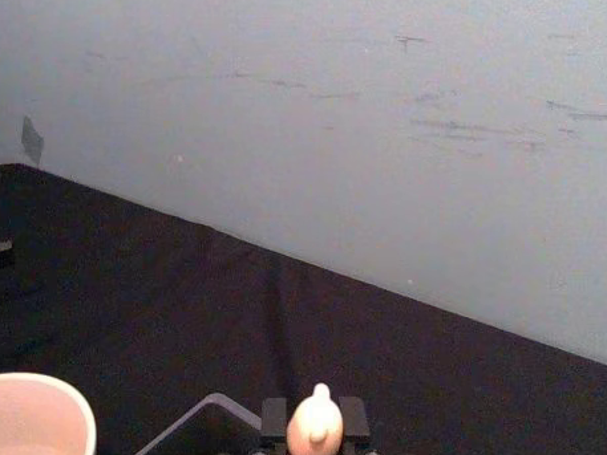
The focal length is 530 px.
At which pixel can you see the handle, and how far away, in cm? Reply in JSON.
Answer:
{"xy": [316, 439], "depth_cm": 13.9}

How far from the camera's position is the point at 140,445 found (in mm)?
332

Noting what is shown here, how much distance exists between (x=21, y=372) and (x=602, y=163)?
44.5cm

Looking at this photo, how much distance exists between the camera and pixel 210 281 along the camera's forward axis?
0.498 m

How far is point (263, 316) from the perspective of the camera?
0.446 m

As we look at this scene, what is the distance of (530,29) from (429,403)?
254 mm

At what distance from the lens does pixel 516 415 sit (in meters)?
0.346

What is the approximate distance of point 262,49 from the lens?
0.466 meters

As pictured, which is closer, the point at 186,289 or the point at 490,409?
the point at 490,409

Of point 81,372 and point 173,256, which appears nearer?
point 81,372

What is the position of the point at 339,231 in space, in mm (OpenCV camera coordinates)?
(33, 4, 496)

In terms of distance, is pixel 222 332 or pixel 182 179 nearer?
pixel 222 332

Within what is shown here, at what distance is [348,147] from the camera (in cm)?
45.4

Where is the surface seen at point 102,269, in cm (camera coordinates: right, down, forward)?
(-20.5, 4.3, 52.6)

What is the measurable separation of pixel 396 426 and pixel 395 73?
25.6 centimetres

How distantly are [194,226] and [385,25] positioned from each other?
0.317 m

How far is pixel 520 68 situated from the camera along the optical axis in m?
0.351

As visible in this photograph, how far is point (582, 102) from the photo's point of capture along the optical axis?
33.8 centimetres
